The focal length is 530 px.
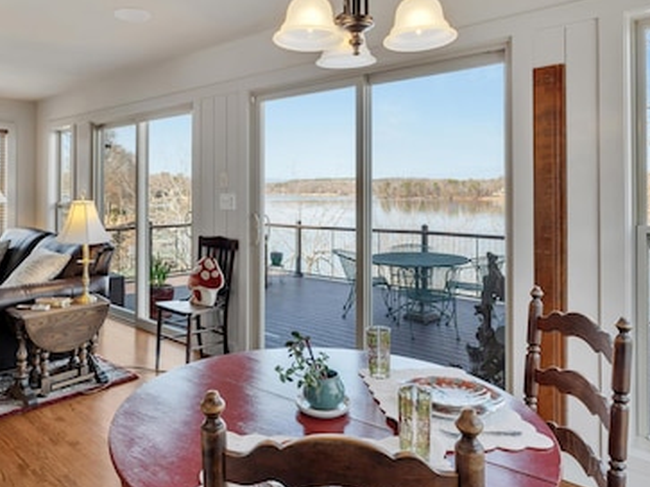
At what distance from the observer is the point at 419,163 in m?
3.11

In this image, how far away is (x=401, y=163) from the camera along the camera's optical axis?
317cm

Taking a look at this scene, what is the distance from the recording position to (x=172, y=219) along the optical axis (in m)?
4.82

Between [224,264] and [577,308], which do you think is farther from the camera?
[224,264]

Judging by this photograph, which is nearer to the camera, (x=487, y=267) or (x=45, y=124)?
(x=487, y=267)

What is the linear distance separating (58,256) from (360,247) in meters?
2.21

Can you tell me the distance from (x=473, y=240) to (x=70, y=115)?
4.60 meters

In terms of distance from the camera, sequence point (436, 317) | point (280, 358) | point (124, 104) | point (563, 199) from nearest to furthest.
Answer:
point (280, 358), point (563, 199), point (436, 317), point (124, 104)

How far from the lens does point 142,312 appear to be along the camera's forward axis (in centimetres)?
501

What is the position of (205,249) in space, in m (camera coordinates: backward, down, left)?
(-4.15, 0.04, 0.97)

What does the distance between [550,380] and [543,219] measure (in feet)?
3.30

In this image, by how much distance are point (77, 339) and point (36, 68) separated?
2698 mm

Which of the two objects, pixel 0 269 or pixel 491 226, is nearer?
pixel 491 226

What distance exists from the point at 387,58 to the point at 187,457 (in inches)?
98.2

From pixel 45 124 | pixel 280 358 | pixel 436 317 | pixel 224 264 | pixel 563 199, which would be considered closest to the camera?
pixel 280 358

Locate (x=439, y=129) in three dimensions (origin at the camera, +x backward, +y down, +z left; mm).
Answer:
(-3031, -651, -630)

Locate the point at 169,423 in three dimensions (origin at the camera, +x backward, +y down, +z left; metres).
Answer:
(-1.40, 0.47, 0.42)

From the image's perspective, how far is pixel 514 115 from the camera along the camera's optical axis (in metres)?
2.67

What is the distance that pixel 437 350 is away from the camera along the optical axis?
10.5 ft

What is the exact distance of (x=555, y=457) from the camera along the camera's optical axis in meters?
1.34

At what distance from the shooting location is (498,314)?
2966mm

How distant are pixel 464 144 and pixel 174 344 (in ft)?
9.65

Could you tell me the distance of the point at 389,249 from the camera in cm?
329
